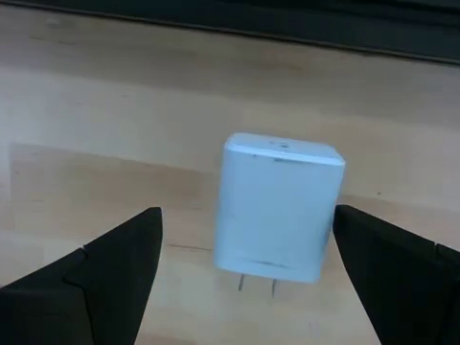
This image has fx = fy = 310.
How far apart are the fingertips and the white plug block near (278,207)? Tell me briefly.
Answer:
The white plug block near (278,207) sits 0.5 in from the gripper's fingertips.
